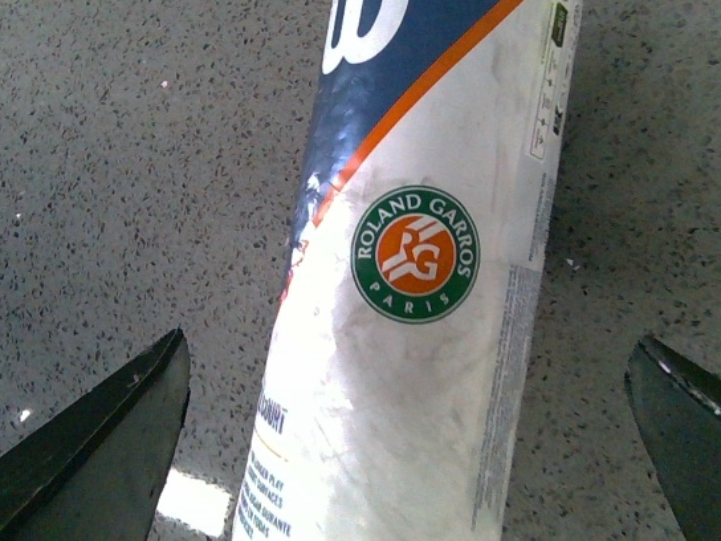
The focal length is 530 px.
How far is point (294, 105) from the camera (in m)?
0.21
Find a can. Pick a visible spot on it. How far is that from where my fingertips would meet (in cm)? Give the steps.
Where the fingertips would meet: at (397, 347), depth ≈ 10.0 cm
Can: at (388, 405), depth ≈ 10.7 cm
Ahead = object depth − fingertip depth = 10.7 − 10.0 = 0.7 cm
Right of the fingertips ≈ -0.1 cm
Down from the fingertips ≈ 1.3 cm
Straight-line distance = √(ahead² + right² + down²) = √(0.7² + (-0.1)² + 1.3²) = 1.5 cm
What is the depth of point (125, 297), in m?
0.22
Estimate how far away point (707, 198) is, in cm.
16.6
